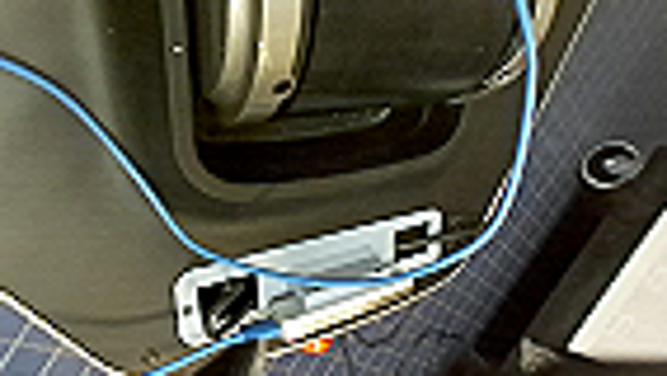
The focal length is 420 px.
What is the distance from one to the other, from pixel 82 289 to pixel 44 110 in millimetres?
97

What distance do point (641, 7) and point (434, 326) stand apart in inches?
37.43

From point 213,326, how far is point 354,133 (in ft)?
0.59

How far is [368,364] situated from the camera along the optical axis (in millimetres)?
953

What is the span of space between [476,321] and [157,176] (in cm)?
110.7

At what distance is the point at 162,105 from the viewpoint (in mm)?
216

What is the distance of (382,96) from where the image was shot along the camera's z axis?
0.22 m

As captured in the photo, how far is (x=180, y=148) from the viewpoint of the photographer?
0.21 meters

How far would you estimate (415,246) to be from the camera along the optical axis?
0.36 meters

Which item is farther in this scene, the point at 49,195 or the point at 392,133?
the point at 392,133

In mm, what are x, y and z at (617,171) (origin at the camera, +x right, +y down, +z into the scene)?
(728, -42, 1101)

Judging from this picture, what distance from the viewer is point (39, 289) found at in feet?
0.70

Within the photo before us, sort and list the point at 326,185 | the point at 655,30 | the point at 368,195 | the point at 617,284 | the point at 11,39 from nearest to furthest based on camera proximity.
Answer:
the point at 11,39 < the point at 326,185 < the point at 368,195 < the point at 617,284 < the point at 655,30

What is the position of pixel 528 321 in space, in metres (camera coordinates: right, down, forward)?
(0.601, 0.414, 1.311)

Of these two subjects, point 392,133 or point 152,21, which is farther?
point 392,133

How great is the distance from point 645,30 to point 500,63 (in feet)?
3.92

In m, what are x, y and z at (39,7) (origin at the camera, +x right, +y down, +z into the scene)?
(-0.138, -0.085, 0.193)

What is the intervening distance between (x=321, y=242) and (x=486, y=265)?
88.9 centimetres

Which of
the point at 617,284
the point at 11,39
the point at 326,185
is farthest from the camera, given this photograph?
the point at 617,284

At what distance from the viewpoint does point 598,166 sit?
1.13m

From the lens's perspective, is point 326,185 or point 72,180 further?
point 326,185

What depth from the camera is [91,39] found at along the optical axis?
0.20 meters

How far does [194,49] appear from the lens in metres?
0.20
